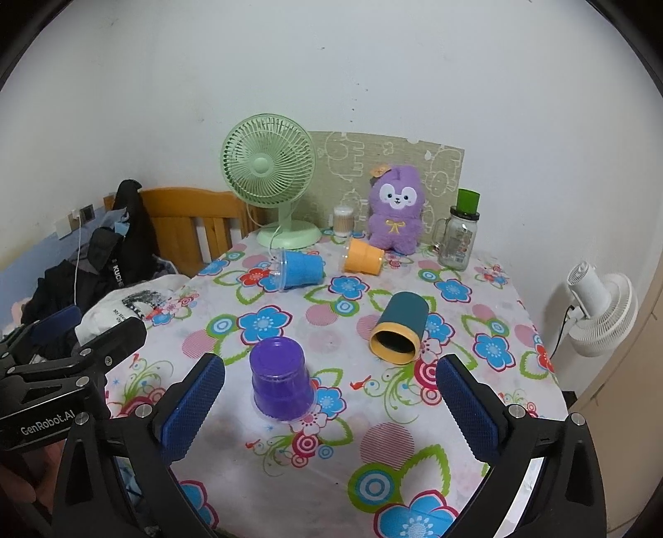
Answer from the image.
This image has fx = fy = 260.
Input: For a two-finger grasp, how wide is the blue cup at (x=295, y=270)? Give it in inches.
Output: About 2.4 inches across.
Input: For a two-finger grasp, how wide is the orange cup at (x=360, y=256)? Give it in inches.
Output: About 3.1 inches across.
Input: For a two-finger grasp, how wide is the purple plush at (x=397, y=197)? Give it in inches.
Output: About 4.9 inches across.
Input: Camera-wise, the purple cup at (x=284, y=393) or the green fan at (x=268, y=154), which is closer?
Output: It looks like the purple cup is nearer.
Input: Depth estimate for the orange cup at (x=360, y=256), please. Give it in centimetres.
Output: I'd say 49.1 centimetres.
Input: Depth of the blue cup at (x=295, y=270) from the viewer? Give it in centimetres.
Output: I'd estimate 44.0 centimetres.
